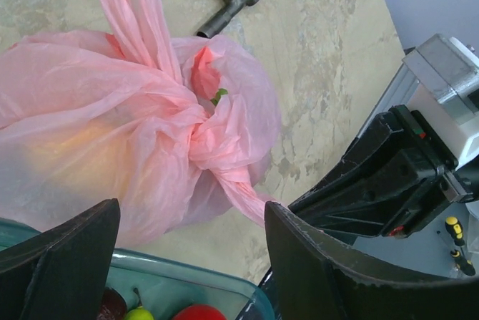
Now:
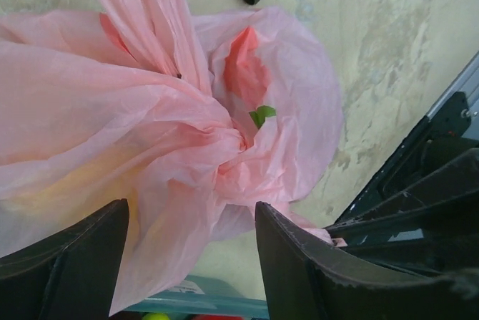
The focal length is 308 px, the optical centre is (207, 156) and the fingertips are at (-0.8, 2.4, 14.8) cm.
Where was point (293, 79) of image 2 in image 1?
[240, 80]
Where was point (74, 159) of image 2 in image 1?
[88, 111]
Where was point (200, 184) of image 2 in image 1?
[179, 139]
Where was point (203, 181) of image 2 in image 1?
[181, 138]
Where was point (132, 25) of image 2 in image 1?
[129, 36]
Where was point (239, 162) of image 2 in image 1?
[206, 129]
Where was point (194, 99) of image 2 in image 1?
[171, 83]
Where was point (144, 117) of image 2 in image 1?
[137, 90]
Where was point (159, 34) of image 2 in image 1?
[147, 44]
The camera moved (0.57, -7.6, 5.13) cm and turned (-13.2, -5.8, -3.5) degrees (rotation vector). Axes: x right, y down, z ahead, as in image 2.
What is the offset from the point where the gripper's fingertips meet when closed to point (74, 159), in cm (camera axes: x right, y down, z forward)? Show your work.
Same point in image 1: (88, 111)
Lens distortion: small
Corrected for the turn = (88, 111) rotated by (13.2, 5.8, 3.5) degrees = (122, 31)
Disparity in y = 31 − 159 = -128 px
Pixels from centre = 31 − 156 = -125 px
Depth = (focal length × move down − pixels from centre × move ahead) / disparity = (308 × (-7.6) − (-125) × 5.13) / (-128) = (-2340.8 − (-641.25)) / (-128) = -1699.55 / (-128) = 13.3 cm
Right of the camera = (x − centre x) × depth / focal length = (74 − 207) × 13.3 / 308 = -5.7 cm
Down from the camera = (y − centre y) × depth / focal length = (159 − 156) × 13.3 / 308 = 0.1 cm
Offset = (right, down, depth) − fingertips = (-5.7, 0.1, 13.3) − (-0.8, 2.4, 14.8) = (-4.9, -2.3, -1.5) cm
Between the fingers? no
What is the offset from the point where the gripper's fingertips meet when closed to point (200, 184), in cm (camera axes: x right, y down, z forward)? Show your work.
Same point in image 1: (179, 139)
Lens distortion: small
Corrected for the turn = (179, 139) rotated by (13.2, 5.8, 3.5) degrees = (213, 65)
Disparity in y = 65 − 184 = -119 px
Pixels from centre = 65 − 156 = -91 px
Depth = (focal length × move down − pixels from centre × move ahead) / disparity = (308 × (-7.6) − (-91) × 5.13) / (-119) = (-2340.8 − (-466.83)) / (-119) = -1873.97 / (-119) = 15.7 cm
Right of the camera = (x − centre x) × depth / focal length = (200 − 207) × 15.7 / 308 = -0.4 cm
Down from the camera = (y − centre y) × depth / focal length = (184 − 156) × 15.7 / 308 = 1.4 cm
Offset = (right, down, depth) − fingertips = (-0.4, 1.4, 15.7) − (-0.8, 2.4, 14.8) = (0.4, -1.0, 0.9) cm
Between the fingers? maybe
